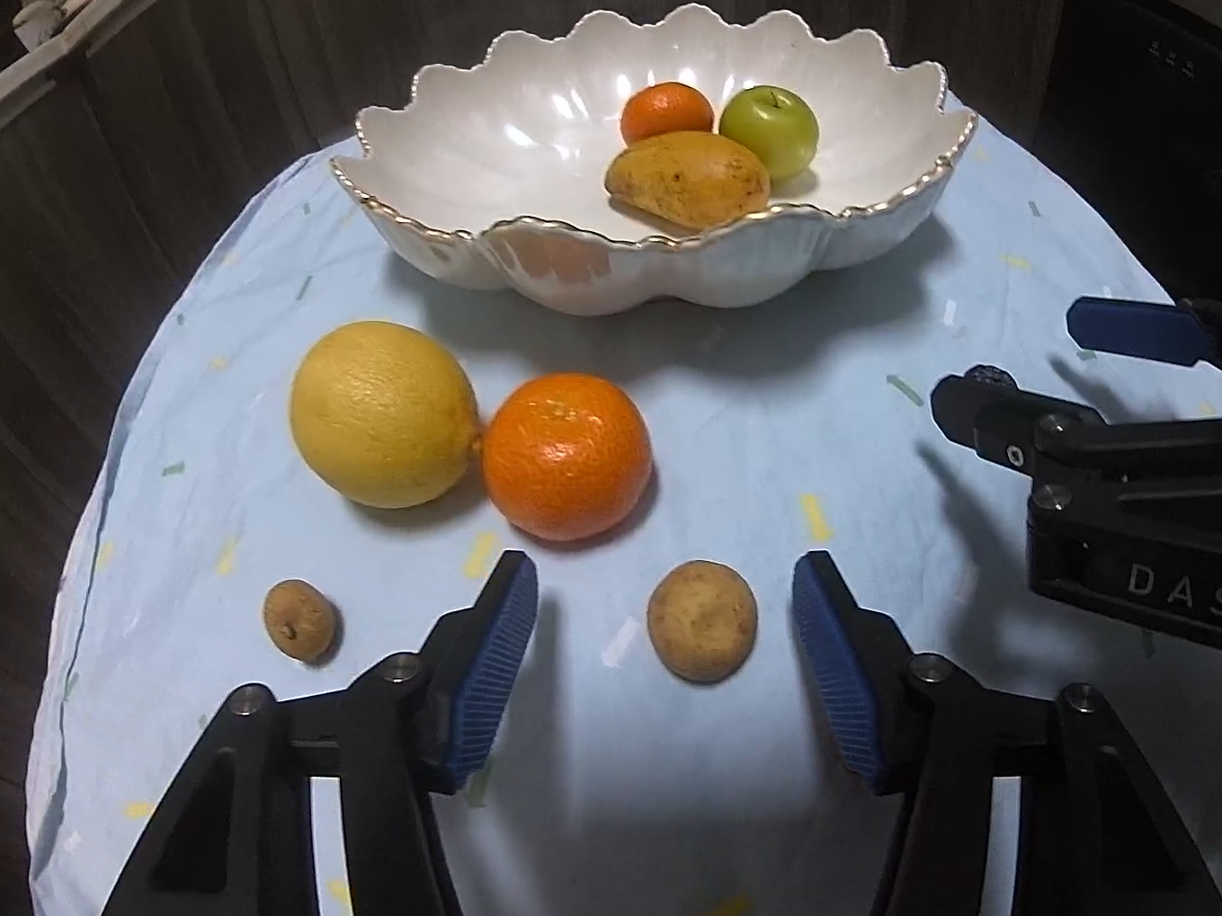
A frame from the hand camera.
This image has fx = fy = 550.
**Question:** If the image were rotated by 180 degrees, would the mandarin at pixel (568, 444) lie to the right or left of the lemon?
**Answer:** left

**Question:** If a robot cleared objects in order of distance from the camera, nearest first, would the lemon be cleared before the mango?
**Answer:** yes

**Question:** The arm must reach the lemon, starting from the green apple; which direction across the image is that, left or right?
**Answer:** left

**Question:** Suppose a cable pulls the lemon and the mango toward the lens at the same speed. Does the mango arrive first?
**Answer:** no

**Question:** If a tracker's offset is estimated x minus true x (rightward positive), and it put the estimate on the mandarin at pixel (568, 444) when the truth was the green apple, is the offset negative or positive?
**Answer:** negative

